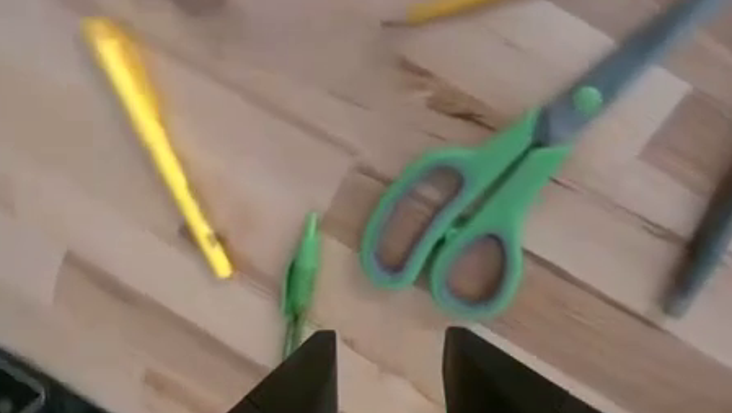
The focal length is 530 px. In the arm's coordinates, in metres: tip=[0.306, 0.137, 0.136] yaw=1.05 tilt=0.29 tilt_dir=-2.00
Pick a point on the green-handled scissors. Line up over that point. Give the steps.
Green-handled scissors: pixel (507, 168)
Going straight down, the gripper lands at: (454, 190)
Error right in the image ≈ 0.022 m
Error up in the image ≈ 0.010 m
Image right, in the arm's axes = (cos(yaw), sin(yaw)) = (cos(1.05), sin(1.05)) = (0.498, 0.867)
Image up, in the arm's axes = (-sin(yaw), cos(yaw)) = (-0.867, 0.498)
Move = error right × image right + error up × image up = 0.022 × (0.498, 0.867) + 0.010 × (-0.867, 0.498) = (0.002, 0.024) m
Goal = tip + move = (0.306, 0.137) + (0.002, 0.024) = (0.308, 0.161) m
Length of the move = √(0.002² + 0.024²) = 0.024 m
Already lined up (within 0.02 m)? 0.024 ≥ 0.02, so no
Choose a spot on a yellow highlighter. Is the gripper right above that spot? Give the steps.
Yellow highlighter: pixel (111, 44)
Going straight down, the gripper lands at: (454, 190)
Error right in the image ≈ -0.158 m
Error up in the image ≈ 0.059 m
Image right, in the arm's axes = (cos(yaw), sin(yaw)) = (cos(1.05), sin(1.05)) = (0.498, 0.867)
Image up, in the arm's axes = (-sin(yaw), cos(yaw)) = (-0.867, 0.498)
Move = error right × image right + error up × image up = -0.158 × (0.498, 0.867) + 0.059 × (-0.867, 0.498) = (-0.130, -0.108) m
Goal = tip + move = (0.306, 0.137) + (-0.130, -0.108) = (0.176, 0.029) m
Length of the move = √((-0.130)² + (-0.108)²) = 0.169 m
Lined up (within 0.02 m)? 0.169 ≥ 0.02, so no
